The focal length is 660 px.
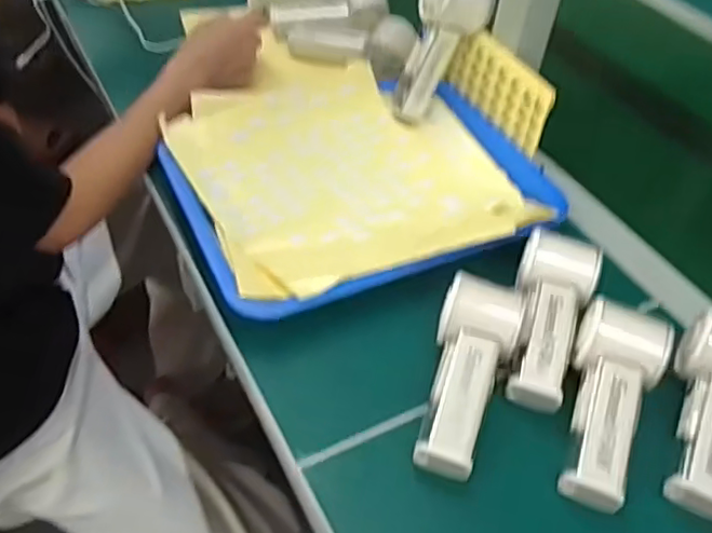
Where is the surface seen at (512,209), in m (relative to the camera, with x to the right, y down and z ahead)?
(0.145, -0.053, 0.618)

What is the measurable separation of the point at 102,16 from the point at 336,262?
61.4 centimetres

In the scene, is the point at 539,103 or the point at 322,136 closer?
the point at 539,103

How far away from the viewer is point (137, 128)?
63.1 cm

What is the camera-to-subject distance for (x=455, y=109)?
73.0 centimetres

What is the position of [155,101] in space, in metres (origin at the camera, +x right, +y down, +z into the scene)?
(-0.197, -0.162, 0.649)

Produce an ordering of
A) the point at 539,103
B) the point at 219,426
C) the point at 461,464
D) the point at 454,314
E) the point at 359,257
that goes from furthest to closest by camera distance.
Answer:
the point at 219,426
the point at 539,103
the point at 359,257
the point at 454,314
the point at 461,464

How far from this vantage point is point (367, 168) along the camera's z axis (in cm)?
67.3

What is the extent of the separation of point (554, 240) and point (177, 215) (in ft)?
1.078

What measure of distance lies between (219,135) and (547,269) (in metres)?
0.336

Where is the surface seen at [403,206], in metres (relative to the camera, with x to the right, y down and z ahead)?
(0.044, -0.056, 0.621)

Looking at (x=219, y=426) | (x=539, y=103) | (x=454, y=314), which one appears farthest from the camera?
(x=219, y=426)

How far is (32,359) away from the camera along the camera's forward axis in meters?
0.782

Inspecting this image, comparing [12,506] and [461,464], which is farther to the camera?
[12,506]

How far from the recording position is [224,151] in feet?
2.117

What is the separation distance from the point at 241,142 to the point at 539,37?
30.5cm

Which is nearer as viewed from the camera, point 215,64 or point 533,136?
point 533,136

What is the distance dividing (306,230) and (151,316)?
0.645 meters

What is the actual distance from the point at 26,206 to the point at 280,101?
1.027ft

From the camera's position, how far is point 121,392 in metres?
0.772

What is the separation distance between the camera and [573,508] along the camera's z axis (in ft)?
1.484

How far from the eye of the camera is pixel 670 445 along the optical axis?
1.574 ft

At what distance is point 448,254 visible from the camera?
555mm
